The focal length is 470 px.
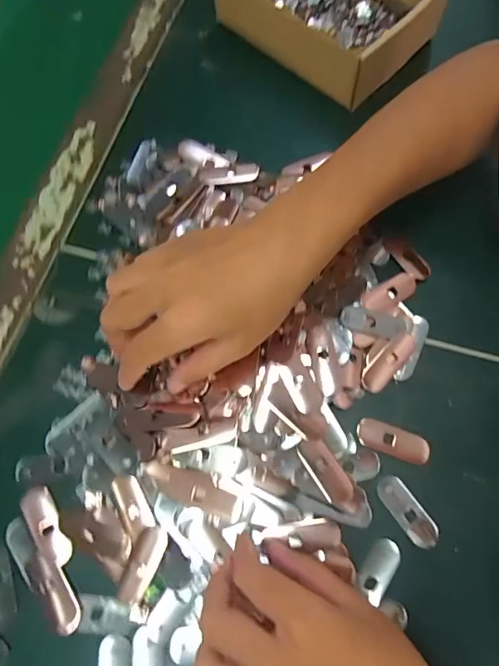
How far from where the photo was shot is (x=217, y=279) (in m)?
0.266

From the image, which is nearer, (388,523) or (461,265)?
(388,523)

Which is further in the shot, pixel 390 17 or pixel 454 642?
pixel 390 17

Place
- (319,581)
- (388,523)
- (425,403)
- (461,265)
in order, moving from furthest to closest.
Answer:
1. (461,265)
2. (425,403)
3. (388,523)
4. (319,581)

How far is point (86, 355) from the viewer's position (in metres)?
0.346

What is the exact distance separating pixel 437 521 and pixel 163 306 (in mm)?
219

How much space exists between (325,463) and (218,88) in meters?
0.357

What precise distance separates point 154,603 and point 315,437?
14.2 centimetres

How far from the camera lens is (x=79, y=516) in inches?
11.86

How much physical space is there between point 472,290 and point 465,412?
13.3cm

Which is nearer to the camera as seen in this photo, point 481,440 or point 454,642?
point 454,642

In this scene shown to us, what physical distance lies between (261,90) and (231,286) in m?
0.265

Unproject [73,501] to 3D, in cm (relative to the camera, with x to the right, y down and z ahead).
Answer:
(-11.3, 11.0, 30.5)

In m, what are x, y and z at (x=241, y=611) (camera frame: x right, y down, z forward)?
(-0.004, 0.143, 0.230)

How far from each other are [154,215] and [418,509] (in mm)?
292

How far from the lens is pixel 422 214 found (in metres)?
0.394

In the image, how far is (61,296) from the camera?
368mm

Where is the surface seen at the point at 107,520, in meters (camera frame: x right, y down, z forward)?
(-0.090, 0.120, 0.298)

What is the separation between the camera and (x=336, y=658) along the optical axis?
0.677ft

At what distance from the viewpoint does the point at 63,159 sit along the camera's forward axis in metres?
0.417

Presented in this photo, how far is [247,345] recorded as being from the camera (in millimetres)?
286

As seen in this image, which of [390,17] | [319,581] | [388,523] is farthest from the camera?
[390,17]

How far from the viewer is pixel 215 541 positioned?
28.3 cm
